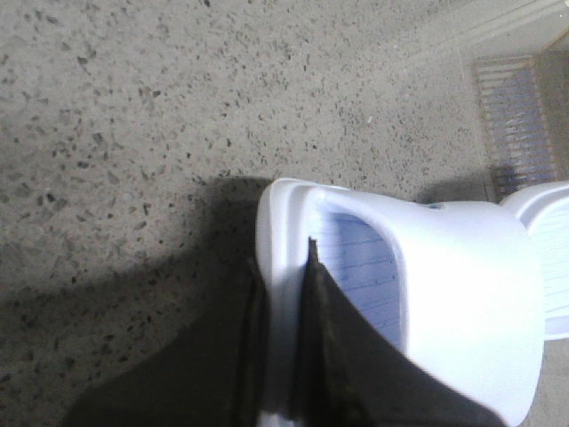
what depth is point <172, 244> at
about 0.133 metres

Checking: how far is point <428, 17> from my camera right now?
about 0.323 metres

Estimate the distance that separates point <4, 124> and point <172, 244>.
about 0.054 metres

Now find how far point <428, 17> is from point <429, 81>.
about 0.056 metres

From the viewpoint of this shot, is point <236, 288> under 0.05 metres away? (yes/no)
no

